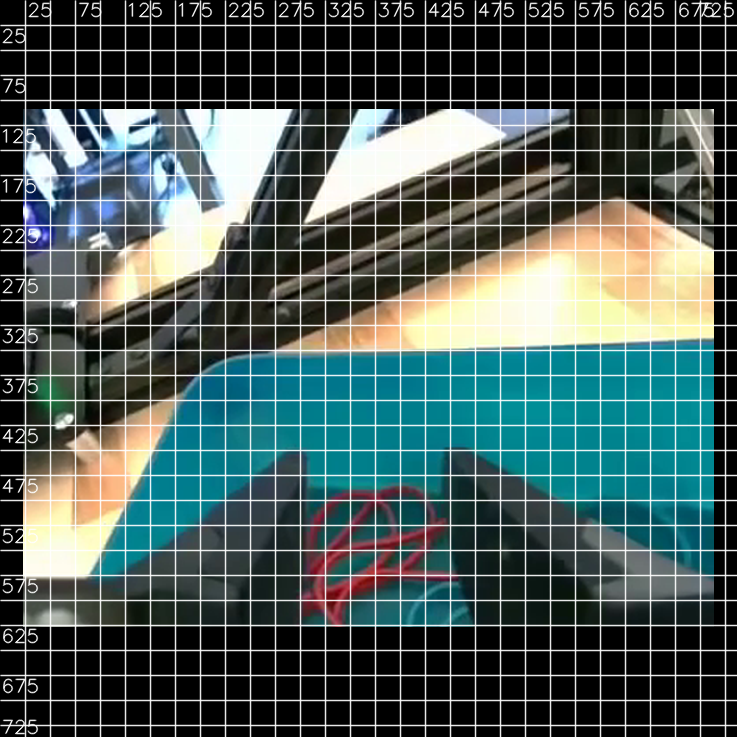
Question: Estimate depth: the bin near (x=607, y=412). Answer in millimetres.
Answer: 171

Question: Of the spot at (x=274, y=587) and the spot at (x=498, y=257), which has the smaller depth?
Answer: spot at (x=274, y=587)

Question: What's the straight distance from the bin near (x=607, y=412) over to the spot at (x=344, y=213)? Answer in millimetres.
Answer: 215

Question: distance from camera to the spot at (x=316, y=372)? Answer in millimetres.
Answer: 183

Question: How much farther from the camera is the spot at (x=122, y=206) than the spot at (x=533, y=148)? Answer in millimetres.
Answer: 1666

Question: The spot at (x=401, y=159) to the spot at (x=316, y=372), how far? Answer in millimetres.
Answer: 283

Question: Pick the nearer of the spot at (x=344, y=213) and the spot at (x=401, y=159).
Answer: spot at (x=344, y=213)

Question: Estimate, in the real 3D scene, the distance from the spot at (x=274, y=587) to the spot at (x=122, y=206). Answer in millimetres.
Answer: 2214

